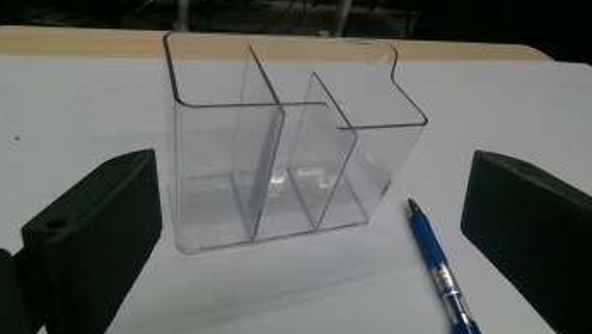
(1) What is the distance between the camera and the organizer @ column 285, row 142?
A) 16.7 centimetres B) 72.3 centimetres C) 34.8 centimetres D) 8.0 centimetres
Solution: A)
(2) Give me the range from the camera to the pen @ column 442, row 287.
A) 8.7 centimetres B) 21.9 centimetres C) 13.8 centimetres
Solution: B)
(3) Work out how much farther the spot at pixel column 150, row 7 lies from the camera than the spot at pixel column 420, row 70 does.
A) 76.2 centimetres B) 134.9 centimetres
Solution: B)
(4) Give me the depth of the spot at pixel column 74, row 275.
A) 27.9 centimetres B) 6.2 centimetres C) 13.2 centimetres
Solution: B)
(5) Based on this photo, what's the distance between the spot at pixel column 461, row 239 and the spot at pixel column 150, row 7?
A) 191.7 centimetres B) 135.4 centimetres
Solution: A)
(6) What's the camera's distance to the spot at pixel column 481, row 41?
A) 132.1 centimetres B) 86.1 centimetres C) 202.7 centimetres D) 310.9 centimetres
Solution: A)
